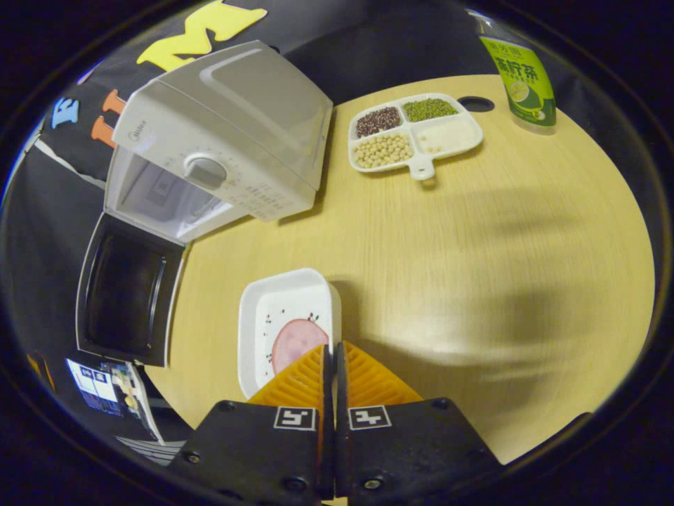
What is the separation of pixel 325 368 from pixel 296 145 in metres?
0.245

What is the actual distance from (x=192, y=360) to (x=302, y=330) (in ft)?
1.000

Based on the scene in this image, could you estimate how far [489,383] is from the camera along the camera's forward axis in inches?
4.20

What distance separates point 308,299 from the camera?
7.67 inches

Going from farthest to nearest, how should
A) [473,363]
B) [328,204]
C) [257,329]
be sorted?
[328,204], [257,329], [473,363]

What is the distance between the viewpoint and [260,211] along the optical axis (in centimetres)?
25.1

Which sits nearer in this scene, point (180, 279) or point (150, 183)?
point (150, 183)

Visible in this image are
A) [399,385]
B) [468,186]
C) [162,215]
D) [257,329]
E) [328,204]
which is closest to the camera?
[399,385]

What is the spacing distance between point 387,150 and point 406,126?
0.150 ft

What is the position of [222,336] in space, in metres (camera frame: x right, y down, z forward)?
(-0.168, 0.138, 0.279)

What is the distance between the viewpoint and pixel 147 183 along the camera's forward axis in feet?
1.091

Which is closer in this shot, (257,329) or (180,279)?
(257,329)

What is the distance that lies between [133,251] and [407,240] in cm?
53.4

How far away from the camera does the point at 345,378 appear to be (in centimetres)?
9.8

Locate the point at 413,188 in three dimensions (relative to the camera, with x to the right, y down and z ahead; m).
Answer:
(0.077, -0.072, 0.206)

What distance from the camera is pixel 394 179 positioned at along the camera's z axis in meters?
0.223

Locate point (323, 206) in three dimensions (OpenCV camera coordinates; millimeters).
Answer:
(-16, -63, 264)

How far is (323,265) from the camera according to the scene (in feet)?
0.753

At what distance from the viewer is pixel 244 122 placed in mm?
162

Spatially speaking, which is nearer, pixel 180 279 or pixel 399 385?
pixel 399 385

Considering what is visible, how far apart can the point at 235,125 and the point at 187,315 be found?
0.401 m

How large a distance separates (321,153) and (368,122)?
3.48 inches

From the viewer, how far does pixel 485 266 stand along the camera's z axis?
14.5cm
